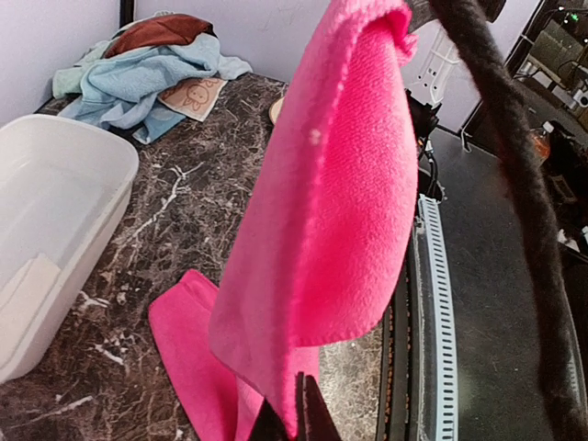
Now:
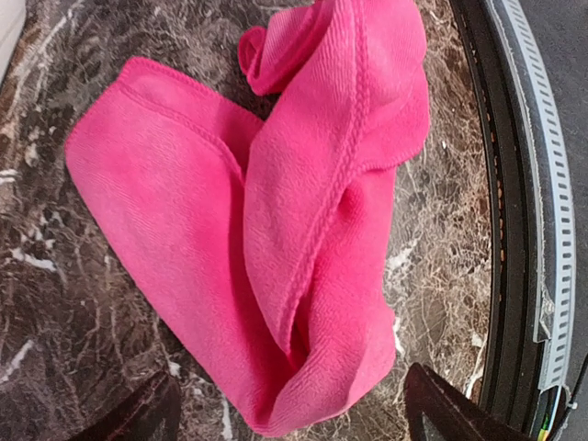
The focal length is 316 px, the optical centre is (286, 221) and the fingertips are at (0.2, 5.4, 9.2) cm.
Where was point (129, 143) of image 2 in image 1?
[184, 316]
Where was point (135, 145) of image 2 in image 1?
[187, 318]
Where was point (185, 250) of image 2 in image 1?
[203, 373]
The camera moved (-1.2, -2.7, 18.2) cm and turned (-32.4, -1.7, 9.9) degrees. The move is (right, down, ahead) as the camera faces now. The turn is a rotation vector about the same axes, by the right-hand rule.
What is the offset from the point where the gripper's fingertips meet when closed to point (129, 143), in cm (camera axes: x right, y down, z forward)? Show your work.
Same point in image 1: (184, 316)
Lens distortion: too large to triangulate
Estimated depth ~ 15.4 cm
Right of the camera ~ -8.6 cm
Down from the camera ~ -4.2 cm
From the fingertips = (right, down, depth) - fingertips = (-8.6, -4.2, 15.4) - (0.2, 5.4, 9.2) = (-8.8, -9.6, 6.2) cm
Would closing now pinch that exact spot? no
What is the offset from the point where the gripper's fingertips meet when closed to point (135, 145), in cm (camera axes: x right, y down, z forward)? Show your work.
Same point in image 1: (187, 318)
Lens distortion: too large to triangulate
Estimated depth ~ 15.4 cm
Right of the camera ~ -8.1 cm
Down from the camera ~ -4.1 cm
From the fingertips = (right, down, depth) - fingertips = (-8.1, -4.1, 15.4) - (0.2, 5.4, 9.2) = (-8.3, -9.5, 6.2) cm
Would closing now pinch that exact spot? no
